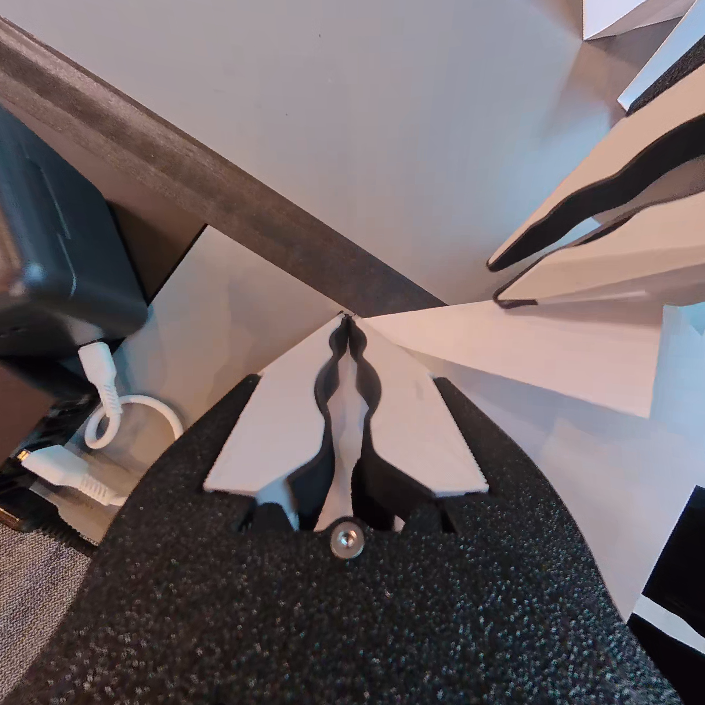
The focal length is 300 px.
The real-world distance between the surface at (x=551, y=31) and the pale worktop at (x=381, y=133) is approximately 0.134 m.
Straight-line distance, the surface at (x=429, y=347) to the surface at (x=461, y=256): 0.056 m.
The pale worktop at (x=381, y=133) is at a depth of 0.165 m.
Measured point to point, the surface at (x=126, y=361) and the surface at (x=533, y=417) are 0.208 m apart.
